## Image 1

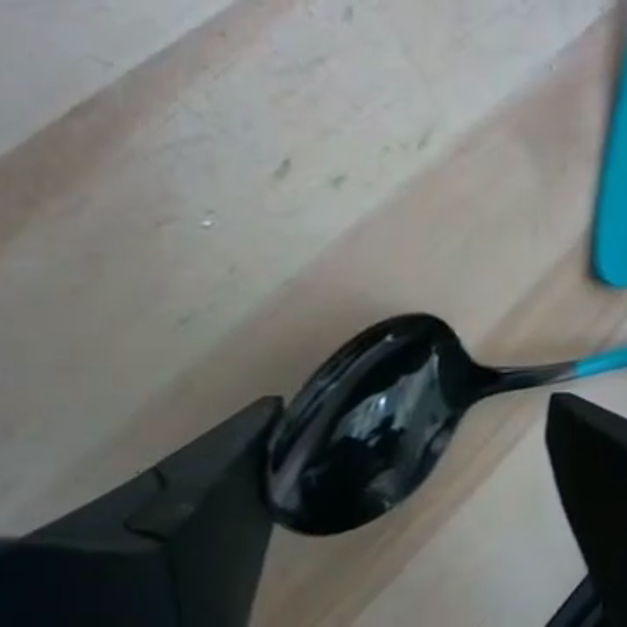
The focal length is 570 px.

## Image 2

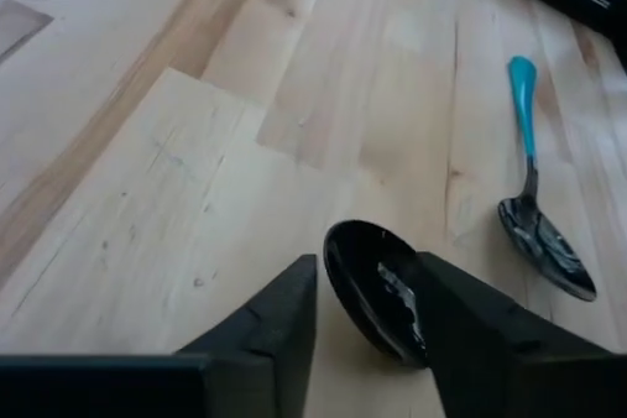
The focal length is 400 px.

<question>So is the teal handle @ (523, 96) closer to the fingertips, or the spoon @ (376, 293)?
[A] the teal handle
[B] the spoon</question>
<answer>B</answer>
